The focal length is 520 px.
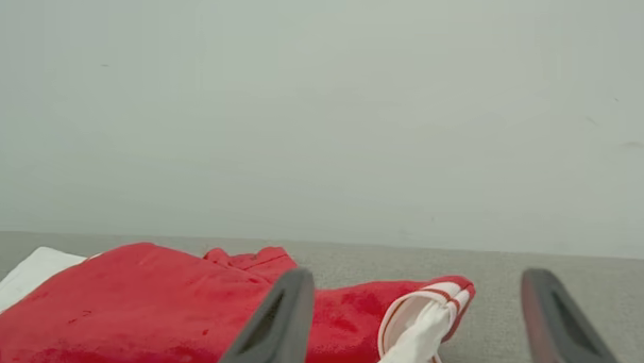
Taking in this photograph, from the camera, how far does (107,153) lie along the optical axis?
30.44 inches

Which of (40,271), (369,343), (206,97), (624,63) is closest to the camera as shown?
(369,343)

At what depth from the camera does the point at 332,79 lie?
2.110ft

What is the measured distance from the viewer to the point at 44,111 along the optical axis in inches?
30.91

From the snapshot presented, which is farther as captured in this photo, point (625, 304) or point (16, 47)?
point (16, 47)

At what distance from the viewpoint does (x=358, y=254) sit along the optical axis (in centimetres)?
48.8

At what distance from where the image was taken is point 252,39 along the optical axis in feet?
2.169

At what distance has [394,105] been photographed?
0.628 m

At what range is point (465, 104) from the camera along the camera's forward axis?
602 millimetres

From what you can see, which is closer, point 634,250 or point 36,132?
point 634,250

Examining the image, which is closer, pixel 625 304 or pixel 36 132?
pixel 625 304

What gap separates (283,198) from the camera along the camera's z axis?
2.328 ft

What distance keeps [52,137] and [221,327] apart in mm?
594

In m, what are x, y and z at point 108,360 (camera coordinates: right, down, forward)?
(-0.124, 0.105, 0.314)

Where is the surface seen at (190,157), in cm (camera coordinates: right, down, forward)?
(-16.9, -3.0, 73.4)

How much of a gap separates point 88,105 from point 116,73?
65 millimetres

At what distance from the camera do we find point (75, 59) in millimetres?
745

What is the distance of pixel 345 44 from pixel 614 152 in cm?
33.5

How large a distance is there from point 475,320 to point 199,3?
0.507m

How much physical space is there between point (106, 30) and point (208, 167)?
0.202 m

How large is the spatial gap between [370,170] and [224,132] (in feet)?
0.636

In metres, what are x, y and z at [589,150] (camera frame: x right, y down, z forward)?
(0.309, -0.039, 0.570)

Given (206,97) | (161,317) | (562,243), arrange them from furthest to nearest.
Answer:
1. (206,97)
2. (562,243)
3. (161,317)
